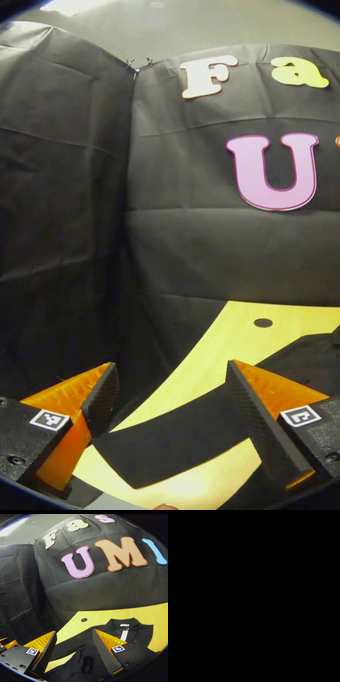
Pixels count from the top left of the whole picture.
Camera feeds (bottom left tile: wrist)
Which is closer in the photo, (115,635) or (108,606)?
(115,635)

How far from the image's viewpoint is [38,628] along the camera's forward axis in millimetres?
801

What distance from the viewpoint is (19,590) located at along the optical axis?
2.061ft

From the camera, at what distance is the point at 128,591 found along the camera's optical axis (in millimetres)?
576

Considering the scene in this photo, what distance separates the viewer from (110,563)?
0.55 meters

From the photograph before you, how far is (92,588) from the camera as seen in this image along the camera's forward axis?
2.323 feet

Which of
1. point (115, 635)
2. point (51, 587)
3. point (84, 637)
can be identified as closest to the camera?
point (115, 635)

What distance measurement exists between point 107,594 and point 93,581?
6.96 inches

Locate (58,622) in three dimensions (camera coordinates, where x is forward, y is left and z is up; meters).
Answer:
(1.111, 0.400, -0.434)

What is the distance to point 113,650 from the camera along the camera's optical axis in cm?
6.5

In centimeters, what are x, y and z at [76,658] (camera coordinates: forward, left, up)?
(26.6, 2.0, -33.7)

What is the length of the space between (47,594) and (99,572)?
29.90 inches

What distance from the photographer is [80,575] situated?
698 millimetres

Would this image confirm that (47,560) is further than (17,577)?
Yes

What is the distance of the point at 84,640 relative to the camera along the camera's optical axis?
0.40m

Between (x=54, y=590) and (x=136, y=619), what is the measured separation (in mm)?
910

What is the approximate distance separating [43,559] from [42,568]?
0.14 metres
